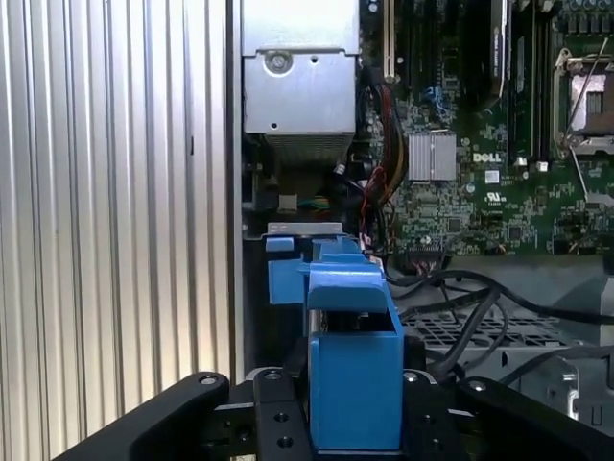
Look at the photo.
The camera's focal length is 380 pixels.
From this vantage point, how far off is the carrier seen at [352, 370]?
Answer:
9.8 cm
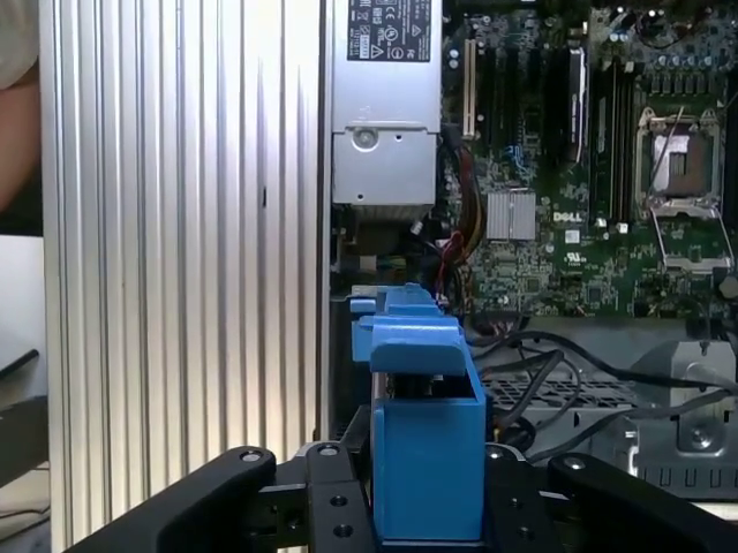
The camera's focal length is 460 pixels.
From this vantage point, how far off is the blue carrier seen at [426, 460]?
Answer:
10.3 cm
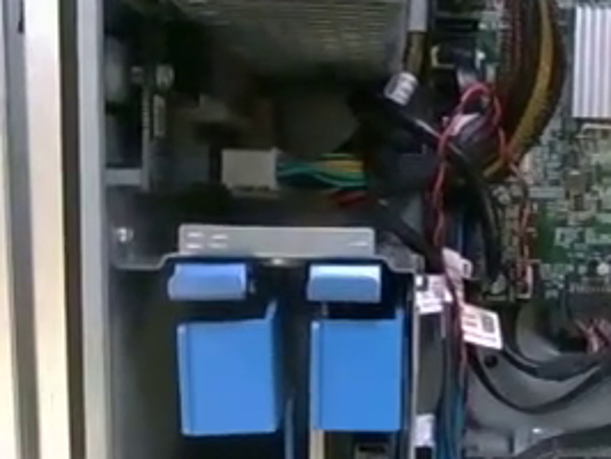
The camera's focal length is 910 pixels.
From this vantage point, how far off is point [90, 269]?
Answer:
20.2 cm
